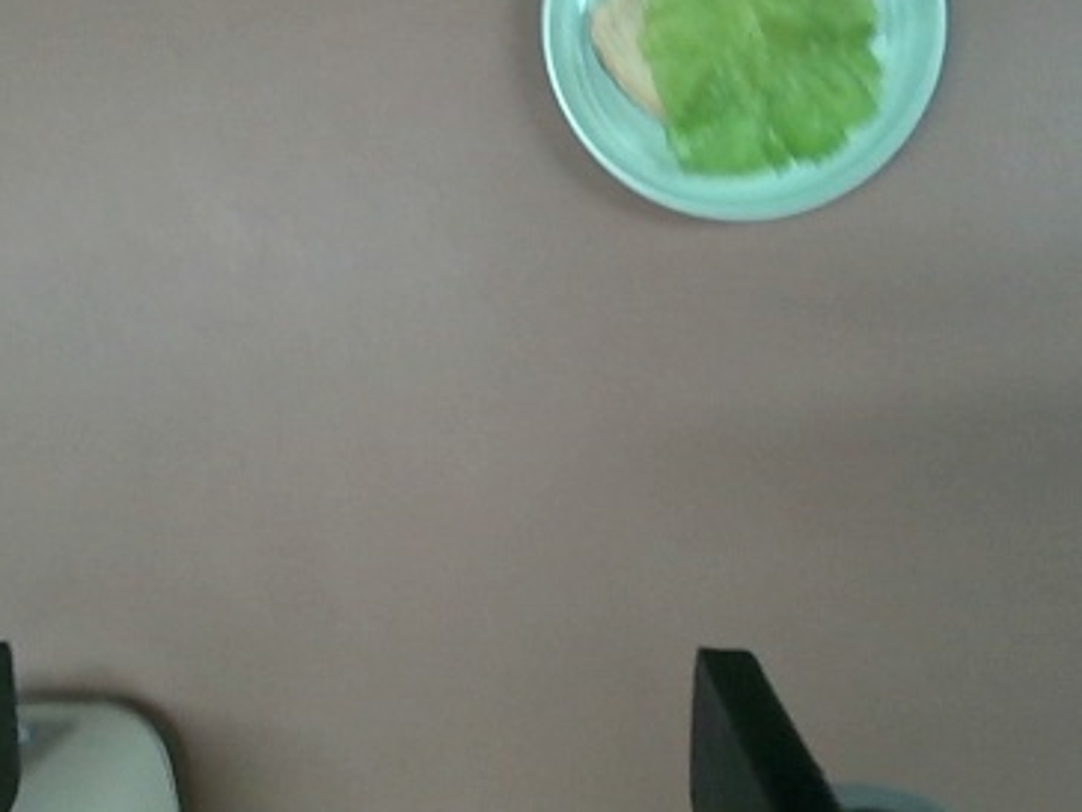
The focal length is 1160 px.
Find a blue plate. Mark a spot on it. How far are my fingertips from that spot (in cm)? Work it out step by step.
Where the fingertips would meet: at (353, 719), depth ≈ 16.4 cm
Blue plate: at (625, 138), depth ≈ 60.1 cm
Ahead = object depth - fingertip depth = 60.1 - 16.4 = 43.7 cm
Right of the fingertips ≈ 11.5 cm
Down from the fingertips ≈ -13.8 cm
Total distance = sqrt(ahead^2 + right^2 + down^2) = sqrt(43.7^2 + 11.5^2 + (-13.8)^2) = 47.2 cm
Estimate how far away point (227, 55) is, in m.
0.642
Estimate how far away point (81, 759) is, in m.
0.581
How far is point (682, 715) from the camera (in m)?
0.614
